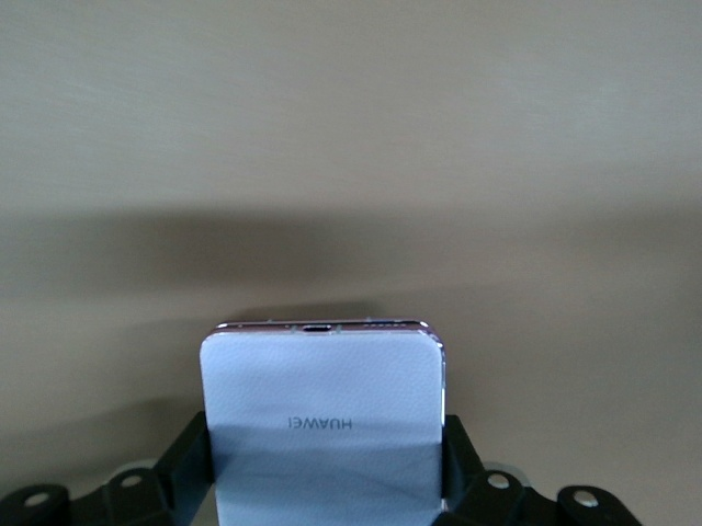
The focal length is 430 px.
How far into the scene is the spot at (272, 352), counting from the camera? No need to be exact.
13cm.
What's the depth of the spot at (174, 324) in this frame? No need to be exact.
16cm.
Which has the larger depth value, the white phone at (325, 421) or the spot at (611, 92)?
The spot at (611, 92).
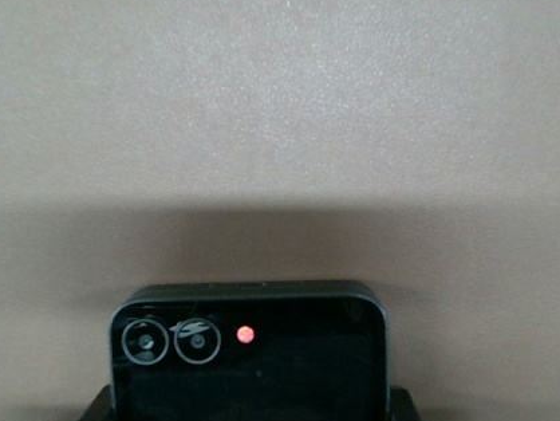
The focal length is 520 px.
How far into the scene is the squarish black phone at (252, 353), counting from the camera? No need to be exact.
13cm.
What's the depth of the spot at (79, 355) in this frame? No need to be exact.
15cm.
